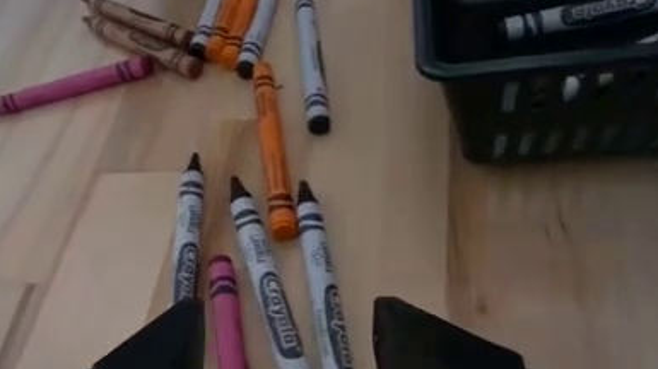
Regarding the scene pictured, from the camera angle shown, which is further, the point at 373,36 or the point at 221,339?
the point at 373,36

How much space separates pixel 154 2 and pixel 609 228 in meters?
0.234

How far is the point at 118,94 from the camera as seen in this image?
24.6cm

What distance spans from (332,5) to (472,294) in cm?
15.0

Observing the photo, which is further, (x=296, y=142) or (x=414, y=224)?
(x=296, y=142)

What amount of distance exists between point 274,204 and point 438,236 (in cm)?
5.3

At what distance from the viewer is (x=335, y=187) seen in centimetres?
19.2

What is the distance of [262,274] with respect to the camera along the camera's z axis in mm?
168

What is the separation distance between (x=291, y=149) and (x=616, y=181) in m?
0.103

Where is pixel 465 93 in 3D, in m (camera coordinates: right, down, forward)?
(0.034, -0.023, 0.149)

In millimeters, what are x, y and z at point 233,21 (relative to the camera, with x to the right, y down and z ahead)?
(-44, -73, 252)

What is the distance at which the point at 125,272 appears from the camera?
0.185 meters

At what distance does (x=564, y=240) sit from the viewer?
0.550ft

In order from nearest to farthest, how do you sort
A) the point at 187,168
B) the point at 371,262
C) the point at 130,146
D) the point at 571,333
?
the point at 571,333
the point at 371,262
the point at 187,168
the point at 130,146

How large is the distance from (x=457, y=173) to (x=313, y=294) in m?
0.063

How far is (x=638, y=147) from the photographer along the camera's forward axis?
0.565 ft

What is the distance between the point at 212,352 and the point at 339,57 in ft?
0.430

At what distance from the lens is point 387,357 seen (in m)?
0.098

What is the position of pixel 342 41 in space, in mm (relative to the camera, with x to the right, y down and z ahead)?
(5, -59, 239)

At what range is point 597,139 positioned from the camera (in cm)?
16.8

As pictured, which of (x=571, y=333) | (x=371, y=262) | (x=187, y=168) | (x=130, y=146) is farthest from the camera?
(x=130, y=146)

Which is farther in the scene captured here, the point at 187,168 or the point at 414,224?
the point at 187,168

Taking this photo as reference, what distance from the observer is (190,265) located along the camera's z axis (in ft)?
0.577
